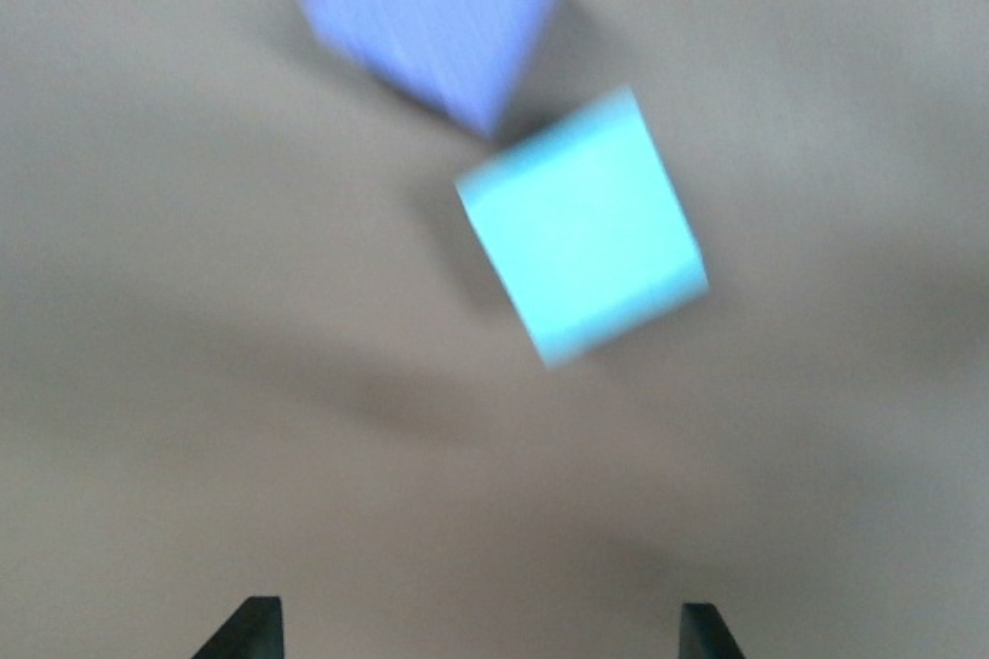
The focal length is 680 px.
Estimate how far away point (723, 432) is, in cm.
30.3
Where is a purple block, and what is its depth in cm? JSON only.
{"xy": [447, 26], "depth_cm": 19.3}
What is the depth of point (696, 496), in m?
0.313
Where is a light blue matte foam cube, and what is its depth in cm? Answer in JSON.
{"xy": [576, 213], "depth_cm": 21.3}
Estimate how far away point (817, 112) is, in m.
0.259
